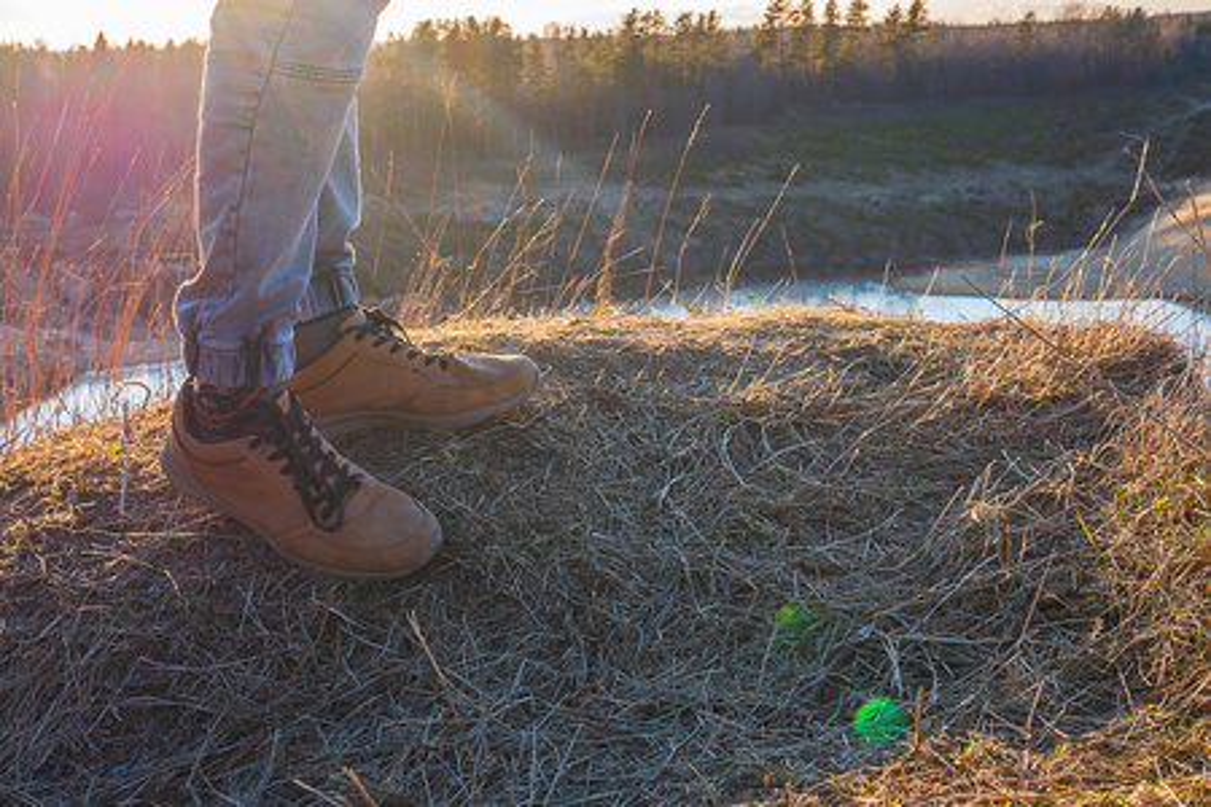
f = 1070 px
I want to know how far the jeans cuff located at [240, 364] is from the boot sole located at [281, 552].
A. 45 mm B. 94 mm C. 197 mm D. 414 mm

C

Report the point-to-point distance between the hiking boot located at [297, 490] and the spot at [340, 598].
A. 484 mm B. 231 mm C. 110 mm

C

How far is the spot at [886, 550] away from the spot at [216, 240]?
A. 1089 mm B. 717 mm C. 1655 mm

B

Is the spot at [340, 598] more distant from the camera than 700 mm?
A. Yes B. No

A

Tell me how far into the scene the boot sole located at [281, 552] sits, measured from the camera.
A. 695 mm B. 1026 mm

B

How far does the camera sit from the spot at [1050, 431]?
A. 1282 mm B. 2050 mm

A

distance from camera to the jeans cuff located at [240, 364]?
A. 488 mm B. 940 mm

B

